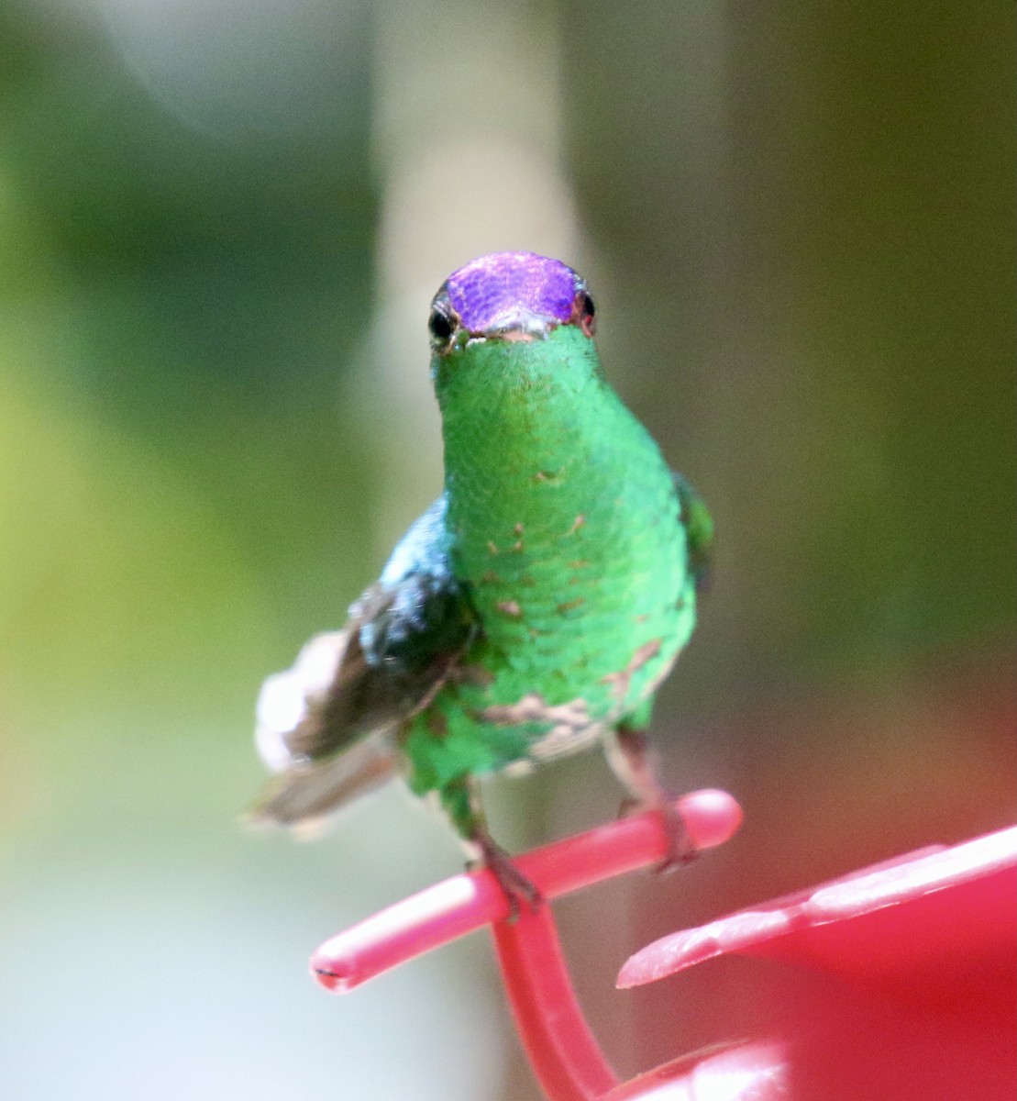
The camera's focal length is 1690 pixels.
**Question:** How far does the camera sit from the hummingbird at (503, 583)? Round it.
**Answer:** 12cm

